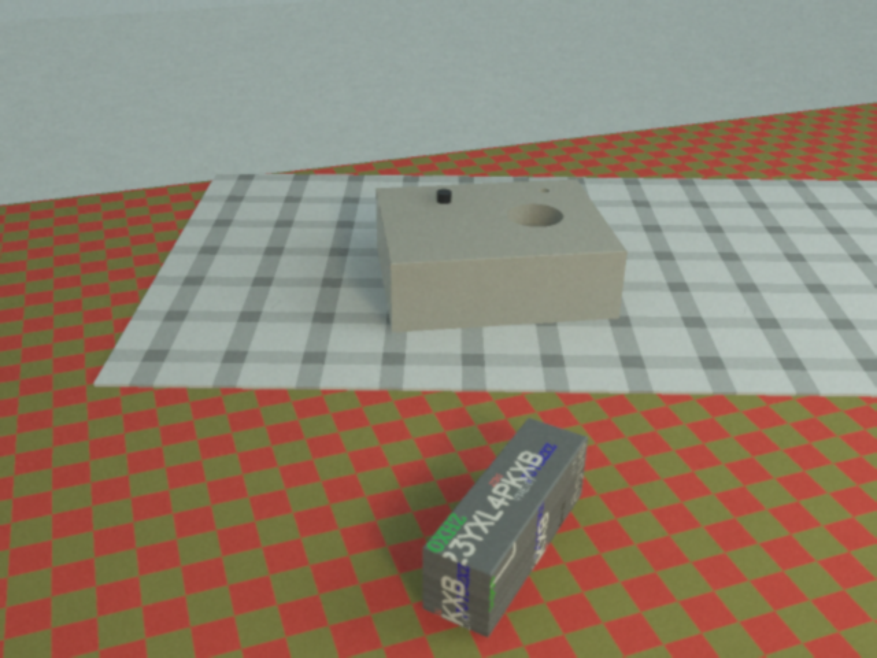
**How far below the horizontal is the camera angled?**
31 degrees

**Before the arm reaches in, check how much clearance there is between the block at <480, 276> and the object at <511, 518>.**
14.3 cm

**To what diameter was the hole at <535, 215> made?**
3.8 cm

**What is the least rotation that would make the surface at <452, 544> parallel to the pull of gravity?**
90 degrees

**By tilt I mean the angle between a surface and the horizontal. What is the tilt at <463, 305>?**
90 degrees

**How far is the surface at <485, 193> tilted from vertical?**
90 degrees

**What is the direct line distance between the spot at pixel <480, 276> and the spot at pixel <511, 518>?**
21.3 cm

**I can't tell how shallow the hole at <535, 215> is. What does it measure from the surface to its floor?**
1.5 cm

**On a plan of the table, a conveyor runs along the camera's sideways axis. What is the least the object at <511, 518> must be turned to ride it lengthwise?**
60 degrees

